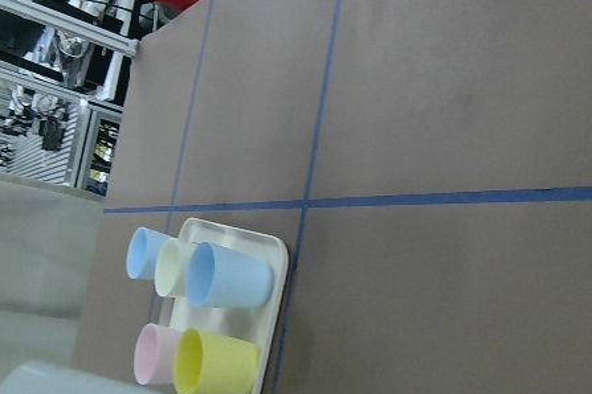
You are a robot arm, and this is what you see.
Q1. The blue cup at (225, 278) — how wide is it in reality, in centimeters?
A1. I'd estimate 6.4 centimeters.

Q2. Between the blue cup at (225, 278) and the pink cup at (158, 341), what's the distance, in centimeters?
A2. That's roughly 14.7 centimeters.

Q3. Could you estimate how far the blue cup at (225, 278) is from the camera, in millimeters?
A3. The blue cup at (225, 278) sits about 673 millimeters away.

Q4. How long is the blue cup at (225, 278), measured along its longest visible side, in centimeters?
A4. I'd put the blue cup at (225, 278) at 10.2 centimeters.

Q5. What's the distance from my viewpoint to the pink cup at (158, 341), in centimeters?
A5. That's 75.1 centimeters.

